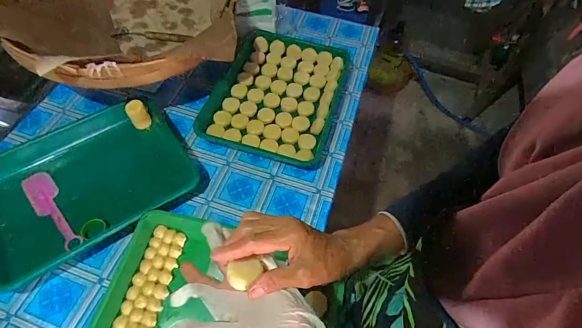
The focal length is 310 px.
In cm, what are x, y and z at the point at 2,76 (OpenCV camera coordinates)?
(-105.3, -32.1, 115.0)

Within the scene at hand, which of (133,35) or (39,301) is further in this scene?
(133,35)

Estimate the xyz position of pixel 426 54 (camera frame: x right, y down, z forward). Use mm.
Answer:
(721, -584, 1674)

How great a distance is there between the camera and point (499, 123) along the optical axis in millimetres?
1657

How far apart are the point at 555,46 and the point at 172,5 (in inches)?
59.12

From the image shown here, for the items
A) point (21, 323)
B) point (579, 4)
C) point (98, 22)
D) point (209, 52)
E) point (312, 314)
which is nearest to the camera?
point (312, 314)

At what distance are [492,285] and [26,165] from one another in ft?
2.565

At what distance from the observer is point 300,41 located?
806mm

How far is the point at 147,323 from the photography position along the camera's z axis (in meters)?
0.491

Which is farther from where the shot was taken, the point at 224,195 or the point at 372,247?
the point at 224,195

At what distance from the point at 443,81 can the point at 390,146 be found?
0.521 metres

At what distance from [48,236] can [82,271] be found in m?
0.100

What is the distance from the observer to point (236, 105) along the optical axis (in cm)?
72.6

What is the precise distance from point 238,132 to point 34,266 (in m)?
0.428

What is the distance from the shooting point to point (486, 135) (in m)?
1.646

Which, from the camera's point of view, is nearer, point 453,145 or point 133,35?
point 133,35

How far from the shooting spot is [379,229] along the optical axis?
37.2 cm

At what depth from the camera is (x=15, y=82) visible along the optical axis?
3.871 feet

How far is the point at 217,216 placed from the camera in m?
0.601

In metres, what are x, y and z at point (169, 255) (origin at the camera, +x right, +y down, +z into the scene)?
(-0.210, 0.159, 0.543)

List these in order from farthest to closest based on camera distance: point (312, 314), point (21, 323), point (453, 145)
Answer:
point (453, 145) → point (21, 323) → point (312, 314)

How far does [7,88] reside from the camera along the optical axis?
119.0 cm

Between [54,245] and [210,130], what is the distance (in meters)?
0.350
